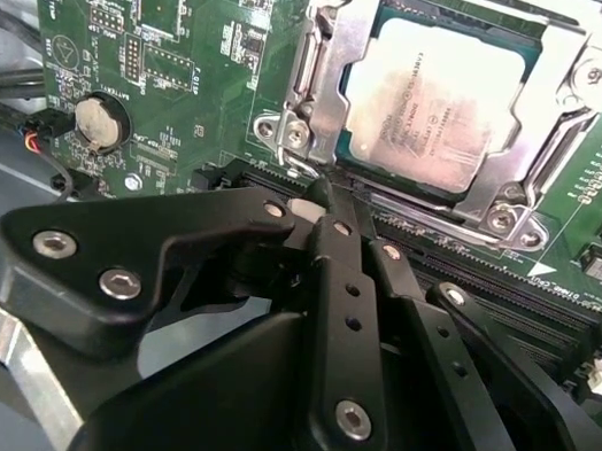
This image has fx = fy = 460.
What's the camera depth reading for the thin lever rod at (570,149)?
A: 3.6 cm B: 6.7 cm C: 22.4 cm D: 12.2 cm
D
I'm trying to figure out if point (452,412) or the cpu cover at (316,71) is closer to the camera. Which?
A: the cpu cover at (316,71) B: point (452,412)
B
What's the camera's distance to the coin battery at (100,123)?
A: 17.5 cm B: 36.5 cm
A
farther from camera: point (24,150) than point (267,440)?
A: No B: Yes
B
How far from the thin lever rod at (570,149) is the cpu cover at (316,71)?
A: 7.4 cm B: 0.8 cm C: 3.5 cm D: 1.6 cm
A
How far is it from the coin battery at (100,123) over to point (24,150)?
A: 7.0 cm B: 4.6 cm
A
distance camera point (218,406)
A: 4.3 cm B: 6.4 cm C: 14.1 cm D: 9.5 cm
B
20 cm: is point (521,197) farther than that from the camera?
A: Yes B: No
B
